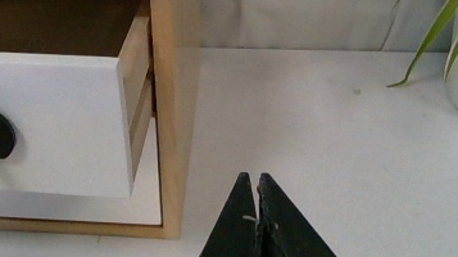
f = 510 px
camera range to the drawer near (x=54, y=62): 22.0 centimetres.
lateral correction for the drawer: Left.
